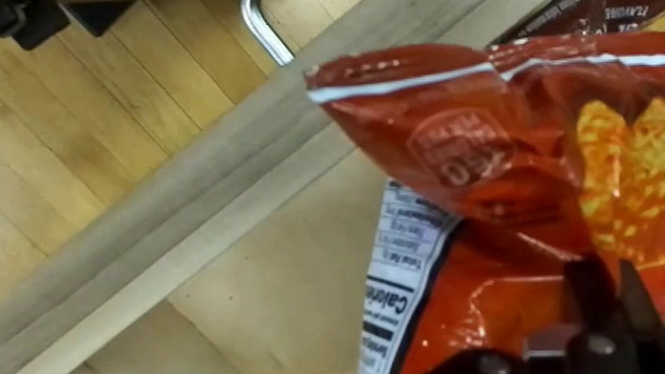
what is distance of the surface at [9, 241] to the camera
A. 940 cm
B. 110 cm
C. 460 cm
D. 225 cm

B.

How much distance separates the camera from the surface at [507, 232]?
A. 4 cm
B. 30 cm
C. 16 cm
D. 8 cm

C.

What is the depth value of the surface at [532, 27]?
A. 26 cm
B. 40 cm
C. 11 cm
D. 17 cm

A.

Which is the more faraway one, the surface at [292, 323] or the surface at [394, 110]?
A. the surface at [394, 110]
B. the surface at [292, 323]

B.

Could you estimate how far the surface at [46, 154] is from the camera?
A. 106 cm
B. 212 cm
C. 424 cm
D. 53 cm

A.

